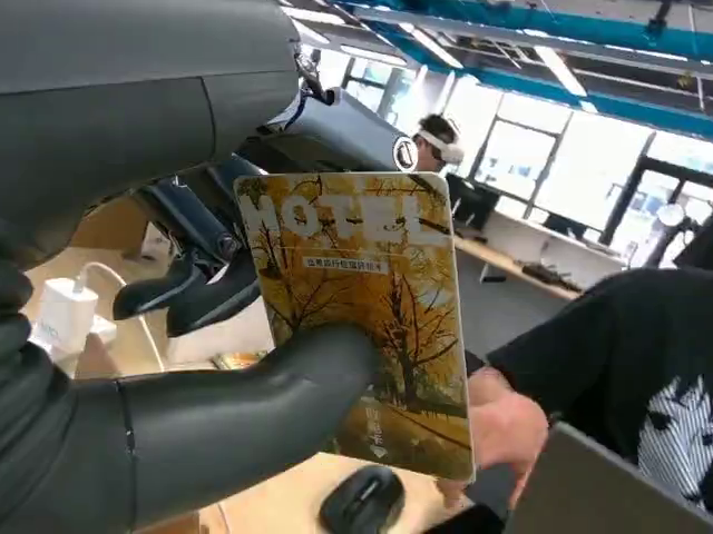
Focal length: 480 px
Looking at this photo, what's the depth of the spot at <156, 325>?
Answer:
0.72 metres
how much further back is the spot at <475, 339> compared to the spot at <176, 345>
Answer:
2.52 metres
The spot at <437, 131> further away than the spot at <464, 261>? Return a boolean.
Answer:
False
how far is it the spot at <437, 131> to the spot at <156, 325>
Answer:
1.69 metres
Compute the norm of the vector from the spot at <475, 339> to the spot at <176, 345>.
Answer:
2.75 metres
